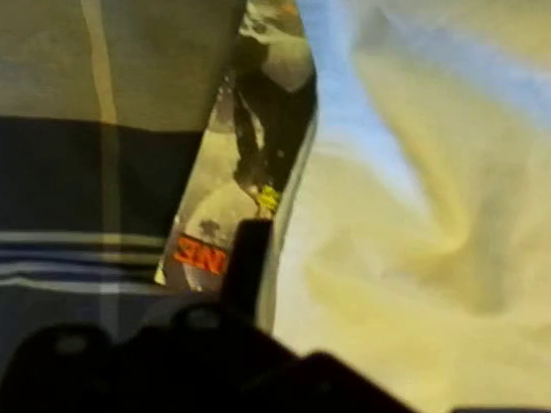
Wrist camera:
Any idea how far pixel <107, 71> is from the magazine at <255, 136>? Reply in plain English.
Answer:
~8.7 cm
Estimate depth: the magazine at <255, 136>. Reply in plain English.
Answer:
Depth: 36.7 cm.
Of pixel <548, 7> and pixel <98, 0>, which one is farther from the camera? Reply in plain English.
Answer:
Pixel <98, 0> is farther.
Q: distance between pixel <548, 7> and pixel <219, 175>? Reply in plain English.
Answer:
approx 17.6 cm
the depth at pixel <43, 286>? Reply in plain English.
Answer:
Roughly 40.2 cm.
